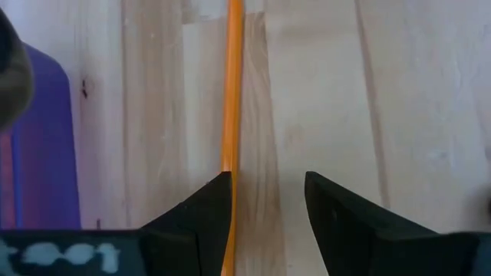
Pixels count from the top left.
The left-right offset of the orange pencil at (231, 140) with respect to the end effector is 2cm to the left.
